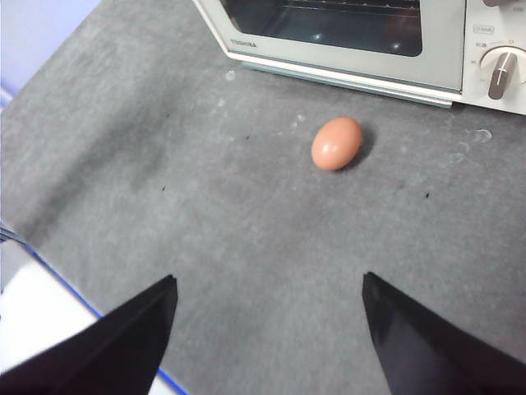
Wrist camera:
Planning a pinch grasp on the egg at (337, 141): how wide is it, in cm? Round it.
4
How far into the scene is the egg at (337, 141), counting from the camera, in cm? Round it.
35
